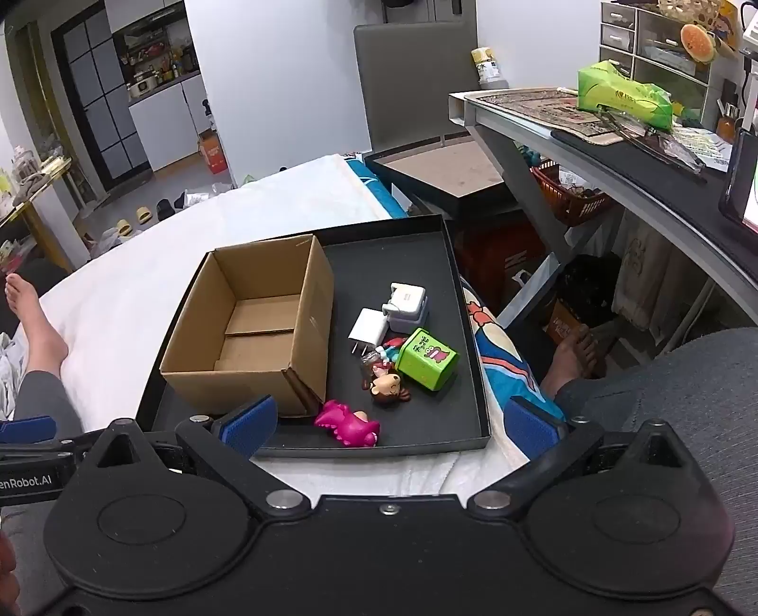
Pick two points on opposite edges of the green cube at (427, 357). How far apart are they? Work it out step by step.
Actual span: about 4.7 cm
Edges: (413, 379), (439, 341)
Span in pixels = sqrt((439 - 413)^2 + (379 - 341)^2) = 46 px
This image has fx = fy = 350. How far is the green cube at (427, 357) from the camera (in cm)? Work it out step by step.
Depth = focal length * actual span / span in pixels = 350 * 4.7 / 46 = 35.8 cm
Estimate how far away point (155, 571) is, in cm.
3.1
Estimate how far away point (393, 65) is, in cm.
78.8
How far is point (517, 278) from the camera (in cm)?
80.5
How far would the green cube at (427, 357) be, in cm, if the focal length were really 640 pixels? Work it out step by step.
Depth = focal length * actual span / span in pixels = 640 * 4.7 / 46 = 65.4 cm
